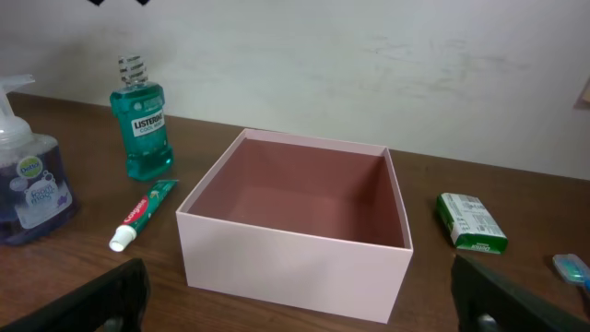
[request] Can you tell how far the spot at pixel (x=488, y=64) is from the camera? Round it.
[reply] 50 cm
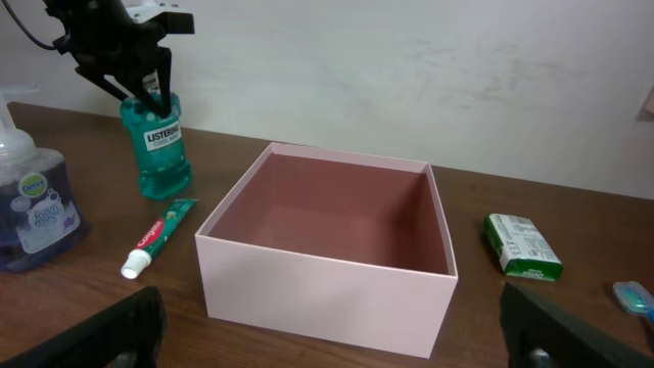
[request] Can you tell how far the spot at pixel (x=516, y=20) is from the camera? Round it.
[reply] 48 cm
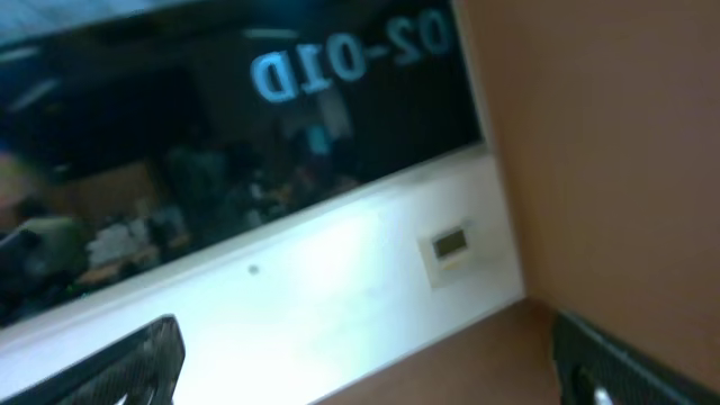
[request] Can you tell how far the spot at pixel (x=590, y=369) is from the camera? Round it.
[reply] 8 cm
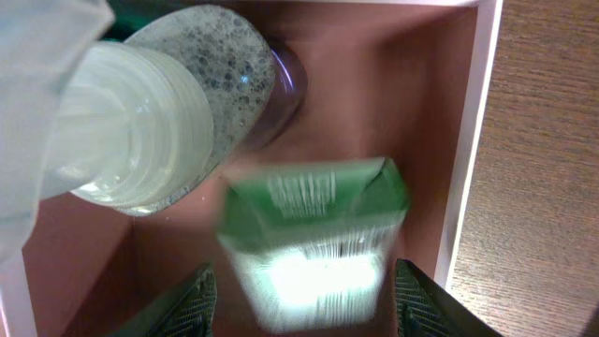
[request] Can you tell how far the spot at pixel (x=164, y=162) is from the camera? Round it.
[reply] 8 cm
